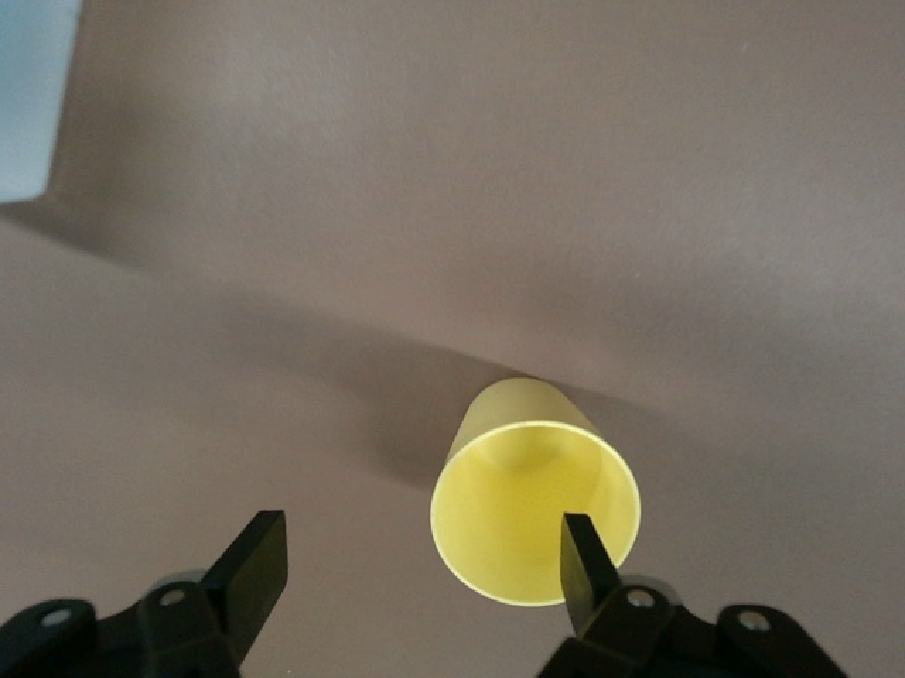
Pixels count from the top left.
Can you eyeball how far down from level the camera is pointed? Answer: 76 degrees
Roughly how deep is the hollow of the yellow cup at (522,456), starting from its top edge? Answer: 84 mm
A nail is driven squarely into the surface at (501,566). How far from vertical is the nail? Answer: 78 degrees
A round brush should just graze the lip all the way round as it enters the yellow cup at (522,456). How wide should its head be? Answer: 69 mm
